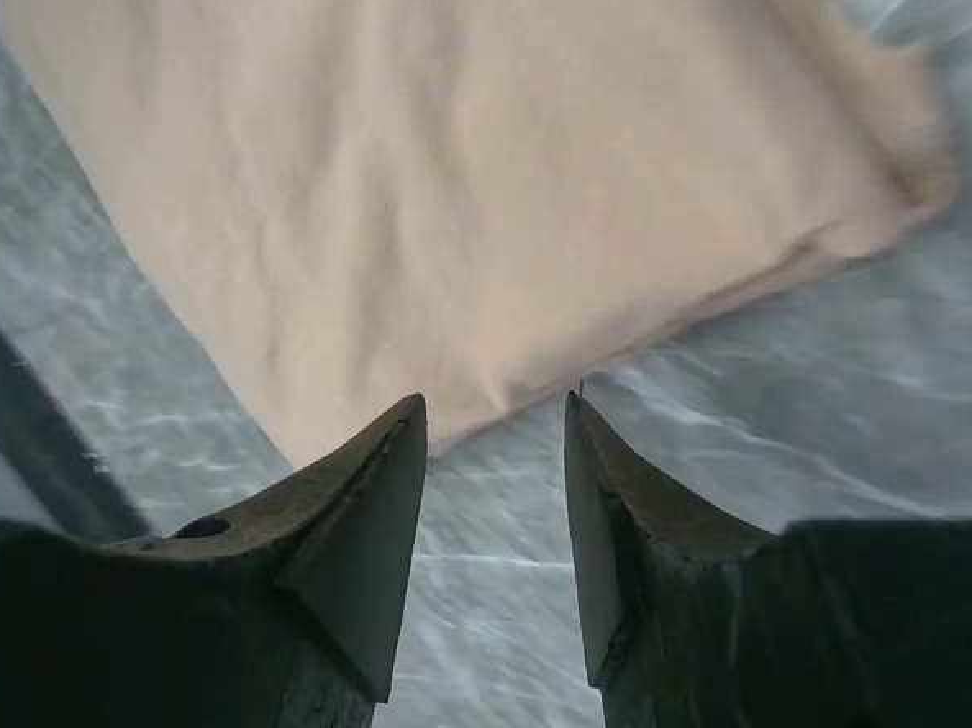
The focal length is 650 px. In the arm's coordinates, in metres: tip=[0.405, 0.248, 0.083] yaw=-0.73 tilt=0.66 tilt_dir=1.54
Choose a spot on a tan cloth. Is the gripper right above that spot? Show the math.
Tan cloth: pixel (454, 171)
Going straight down, the gripper lands at: (546, 362)
Gap right in the image ≈ -0.025 m
Gap up in the image ≈ 0.049 m
Image right, in the arm's axes = (cos(yaw), sin(yaw)) = (cos(-0.73), sin(-0.73)) = (0.745, -0.667)
Image up, in the arm's axes = (-sin(yaw), cos(yaw)) = (0.667, 0.745)
Move = gap right × image right + gap up × image up = -0.025 × (0.745, -0.667) + 0.049 × (0.667, 0.745) = (0.014, 0.053) m
New position = tip + move = (0.405, 0.248) + (0.014, 0.053) = (0.419, 0.301) m
Distance to move = √(0.014² + 0.053²) = 0.055 m
Lined up (within 0.02 m)? 0.055 ≥ 0.02, so no
